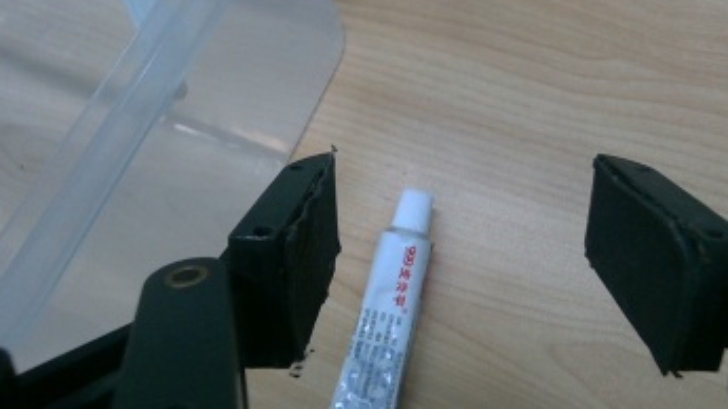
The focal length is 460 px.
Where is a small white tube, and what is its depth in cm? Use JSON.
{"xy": [387, 323], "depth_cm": 16.4}
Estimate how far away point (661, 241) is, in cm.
7.5
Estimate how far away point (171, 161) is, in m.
0.209
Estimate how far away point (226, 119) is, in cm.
21.4
